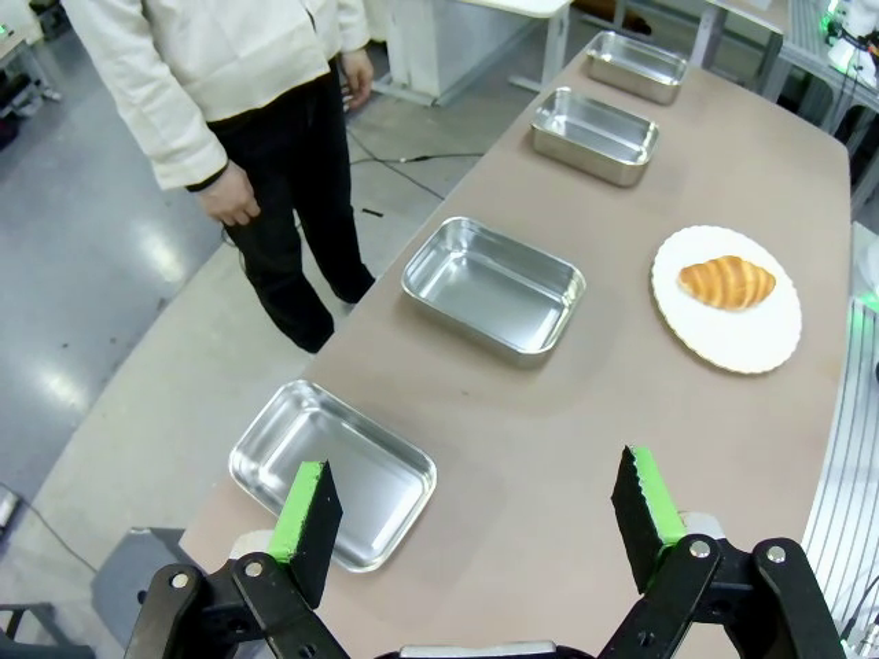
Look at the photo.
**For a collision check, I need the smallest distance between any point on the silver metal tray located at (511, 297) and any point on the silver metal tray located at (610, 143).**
19.6 cm

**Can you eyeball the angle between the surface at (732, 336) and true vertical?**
84°

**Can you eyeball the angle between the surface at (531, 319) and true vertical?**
90°

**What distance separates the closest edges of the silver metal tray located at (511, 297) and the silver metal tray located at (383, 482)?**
12.9 cm

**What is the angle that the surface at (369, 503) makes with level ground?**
1°

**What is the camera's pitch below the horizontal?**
60°

